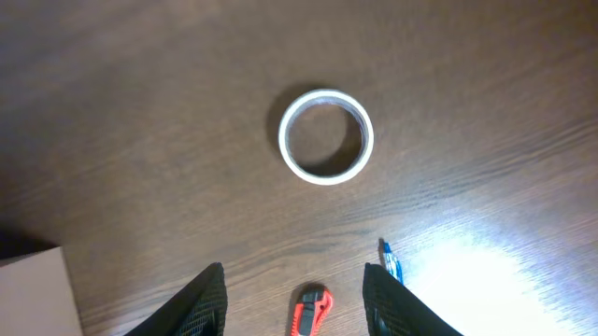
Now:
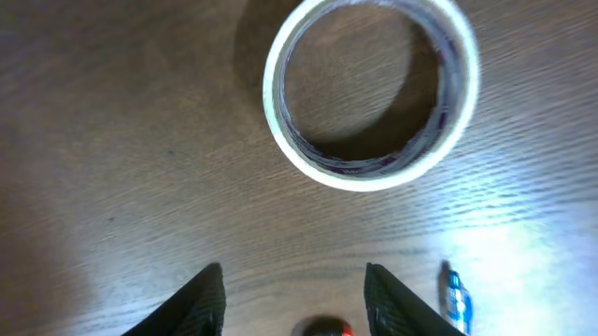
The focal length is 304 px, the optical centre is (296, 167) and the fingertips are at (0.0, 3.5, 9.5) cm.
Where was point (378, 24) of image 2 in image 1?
[331, 112]
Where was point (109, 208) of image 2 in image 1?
[185, 208]
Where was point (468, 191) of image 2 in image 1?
[386, 192]
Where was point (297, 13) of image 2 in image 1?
[294, 106]
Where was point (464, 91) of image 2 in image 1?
[368, 135]
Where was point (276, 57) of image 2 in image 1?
[285, 126]
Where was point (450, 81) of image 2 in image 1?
[363, 133]
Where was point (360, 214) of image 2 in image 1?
[330, 206]
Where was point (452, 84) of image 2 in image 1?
[364, 134]
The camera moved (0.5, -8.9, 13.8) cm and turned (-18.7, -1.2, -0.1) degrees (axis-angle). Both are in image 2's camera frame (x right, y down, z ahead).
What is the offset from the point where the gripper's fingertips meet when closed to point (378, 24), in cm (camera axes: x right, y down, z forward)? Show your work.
Match in image 1: (331, 112)
Lens distortion: small
Without the rotation = (331, 112) rotated by (18.7, 1.2, 0.1) degrees = (343, -1)
Disparity in x = 343 − 378 = -35 px
Pixels from centre = 343 − 296 = 47 px
Depth = (focal length × move right − pixels from centre × move ahead) ÷ disparity = (304 × 0.5 − 47 × 13.8) ÷ (-35) = (152 − 648.6) ÷ (-35) = -496.6 ÷ (-35) = 14.2 cm
Right of the camera = (x − centre x) × depth ÷ focal length = (378 − 296) × 14.2 ÷ 304 = 3.8 cm
Down from the camera = (y − centre y) × depth ÷ focal length = (24 − 167) × 14.2 ÷ 304 = -6.7 cm
From the fingertips = (right, down, depth) − fingertips = (3.8, -6.7, 14.2) − (0.0, 3.5, 9.5) = (3.8, -10.2, 4.7) cm
Would the fingertips close on that exact spot? no
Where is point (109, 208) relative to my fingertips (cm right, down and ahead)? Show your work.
Match in image 1: (185, 208)
Lens distortion: small
Without the rotation = (185, 208) rotated by (18.7, 1.2, 0.1) degrees = (191, 108)
Disparity in y = 108 − 208 = -100 px
Pixels from centre = 108 − 167 = -59 px
Depth = (focal length × move down − pixels from centre × move ahead) ÷ disparity = (304 × (-8.9) − (-59) × 13.8) ÷ (-100) = (-2705.6 − (-814.2)) ÷ (-100) = -1891.4 ÷ (-100) = 18.9 cm
Right of the camera = (x − centre x) × depth ÷ focal length = (109 − 296) × 18.9 ÷ 304 = -11.6 cm
Down from the camera = (y − centre y) × depth ÷ focal length = (208 − 167) × 18.9 ÷ 304 = 2.5 cm
From the fingertips = (right, down, depth) − fingertips = (-11.6, 2.5, 18.9) − (0.0, 3.5, 9.5) = (-11.6, -1.0, 9.4) cm
Would the fingertips close on that exact spot? no
